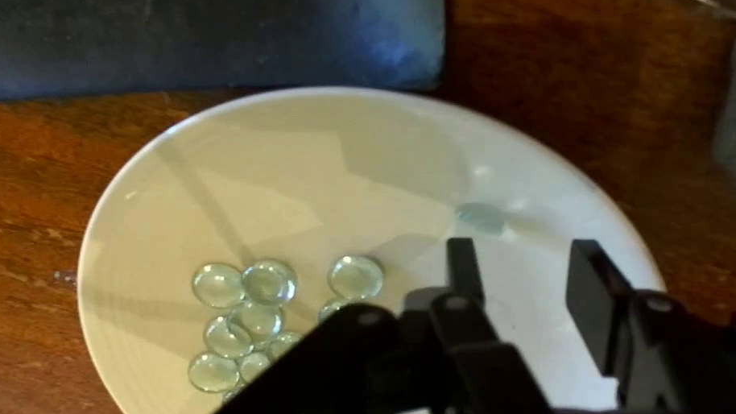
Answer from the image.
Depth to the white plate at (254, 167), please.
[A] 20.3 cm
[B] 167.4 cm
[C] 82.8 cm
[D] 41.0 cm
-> [A] 20.3 cm
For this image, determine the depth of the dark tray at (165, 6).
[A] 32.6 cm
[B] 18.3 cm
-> [B] 18.3 cm
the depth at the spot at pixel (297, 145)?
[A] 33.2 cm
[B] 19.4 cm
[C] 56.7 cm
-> [B] 19.4 cm
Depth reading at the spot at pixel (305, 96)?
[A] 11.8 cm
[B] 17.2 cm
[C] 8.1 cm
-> [B] 17.2 cm
